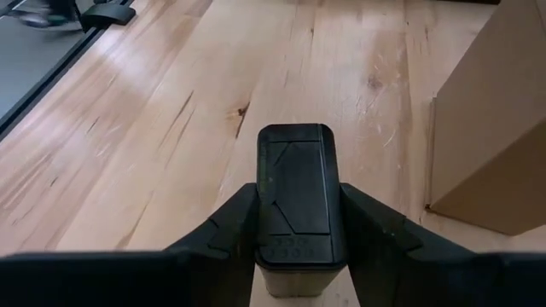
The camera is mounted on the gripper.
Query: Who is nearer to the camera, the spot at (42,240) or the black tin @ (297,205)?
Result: the black tin @ (297,205)
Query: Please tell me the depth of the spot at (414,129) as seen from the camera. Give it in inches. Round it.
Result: 8 inches
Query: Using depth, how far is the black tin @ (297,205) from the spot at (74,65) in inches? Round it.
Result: 11 inches
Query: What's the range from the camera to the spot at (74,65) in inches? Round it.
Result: 10 inches
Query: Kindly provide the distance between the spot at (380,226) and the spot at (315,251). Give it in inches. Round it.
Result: 1 inch
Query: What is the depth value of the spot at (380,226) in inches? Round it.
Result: 3 inches
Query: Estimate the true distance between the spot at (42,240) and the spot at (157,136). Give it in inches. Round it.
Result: 4 inches
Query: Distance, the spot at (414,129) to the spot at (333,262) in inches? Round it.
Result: 6 inches
